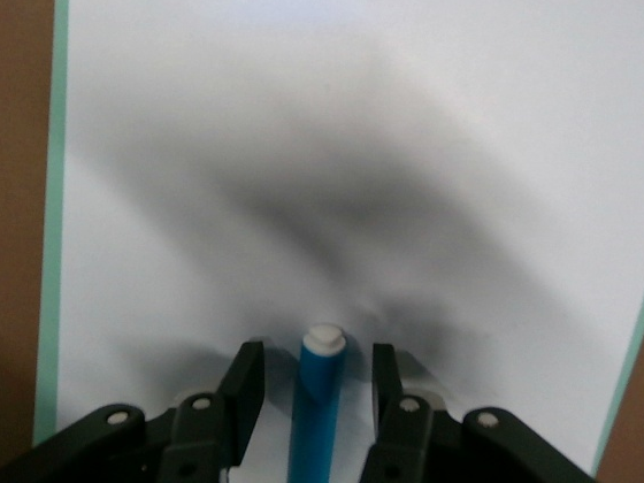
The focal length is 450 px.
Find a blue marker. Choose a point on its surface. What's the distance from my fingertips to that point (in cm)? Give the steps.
Where the fingertips would meet: at (320, 371), depth ~ 16.4 cm
Blue marker: at (320, 413), depth ~ 15.5 cm
Forward = object depth - fingertip depth = 15.5 - 16.4 = -0.9 cm
Right of the fingertips ~ 0.0 cm
Down from the fingertips ~ 1.2 cm
Total distance = sqrt(forward**2 + right**2 + down**2) = sqrt((-0.9)**2 + 0.0**2 + 1.2**2) = 1.5 cm
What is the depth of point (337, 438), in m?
0.17
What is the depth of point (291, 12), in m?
0.14
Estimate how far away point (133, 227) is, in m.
0.16
